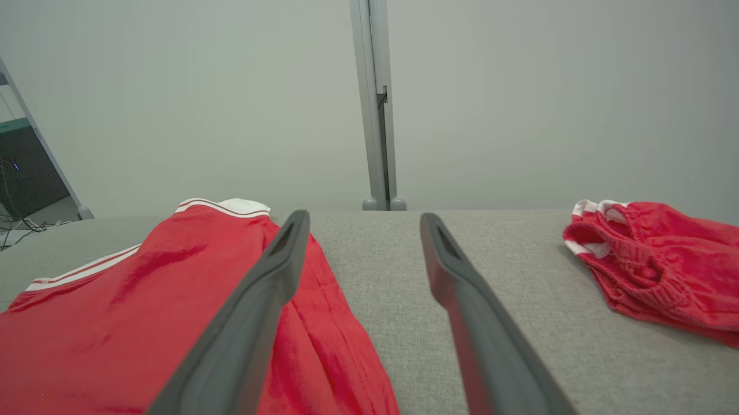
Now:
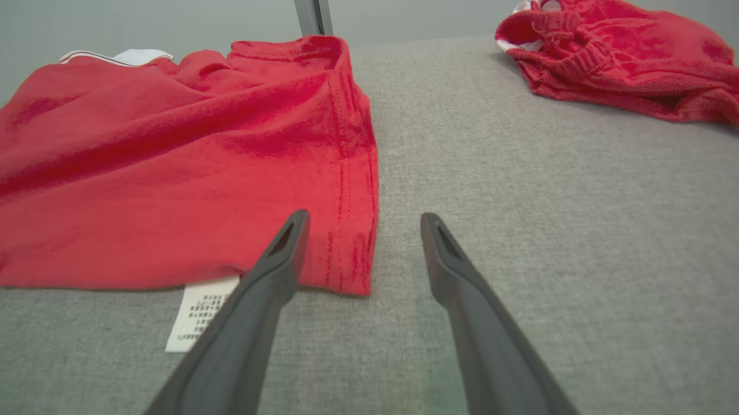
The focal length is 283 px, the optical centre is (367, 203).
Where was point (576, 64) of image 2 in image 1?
[653, 298]
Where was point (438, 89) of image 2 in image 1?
[516, 291]
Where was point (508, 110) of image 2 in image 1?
[590, 330]
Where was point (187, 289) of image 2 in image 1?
out of view
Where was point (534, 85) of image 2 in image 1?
[611, 302]
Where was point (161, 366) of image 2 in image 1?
out of view
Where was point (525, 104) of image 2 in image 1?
[605, 322]
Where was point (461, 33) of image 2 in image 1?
[514, 186]
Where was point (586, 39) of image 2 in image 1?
[659, 270]
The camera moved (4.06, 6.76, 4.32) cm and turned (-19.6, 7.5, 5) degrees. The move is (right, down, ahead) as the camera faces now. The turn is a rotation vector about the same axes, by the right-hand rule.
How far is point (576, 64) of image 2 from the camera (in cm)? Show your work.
Match in image 1: (653, 298)
Lens distortion: too large to triangulate
Depth by eye ≈ 17.5 cm
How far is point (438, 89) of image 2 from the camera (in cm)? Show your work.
Match in image 1: (516, 291)
Lens distortion: small
Without the rotation = (516, 291) rotated by (19.6, -7.5, -5) degrees = (469, 179)
Disparity in y = 179 - 89 = 90 px
Pixels from centre = 179 - 203 = -24 px
Depth = (focal length × move down - pixels from centre × move ahead) / disparity = (283 × 6.76 - (-24) × 4.32) / 90 = (1913.08 - (-103.68)) / 90 = 2016.76 / 90 = 22.4 cm
